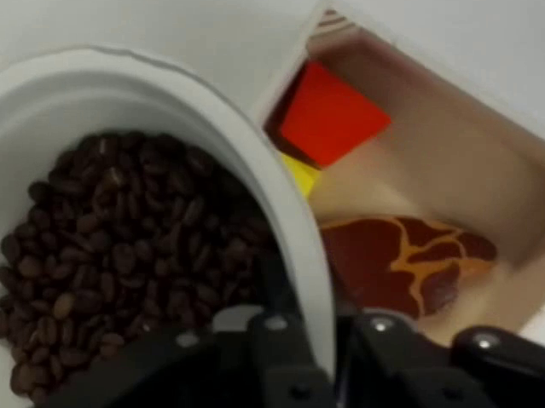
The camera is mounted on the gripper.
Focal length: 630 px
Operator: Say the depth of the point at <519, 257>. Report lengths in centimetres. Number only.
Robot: 28.1
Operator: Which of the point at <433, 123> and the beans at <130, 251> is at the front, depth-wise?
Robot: beans at <130, 251>
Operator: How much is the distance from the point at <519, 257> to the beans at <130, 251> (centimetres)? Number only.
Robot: 17.3
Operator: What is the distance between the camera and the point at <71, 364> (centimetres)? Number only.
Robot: 19.7
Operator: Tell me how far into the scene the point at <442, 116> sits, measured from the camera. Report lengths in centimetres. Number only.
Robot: 28.9
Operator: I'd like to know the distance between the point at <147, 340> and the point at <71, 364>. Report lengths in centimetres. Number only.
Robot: 9.4
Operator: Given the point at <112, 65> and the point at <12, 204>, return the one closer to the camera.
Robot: point at <112, 65>
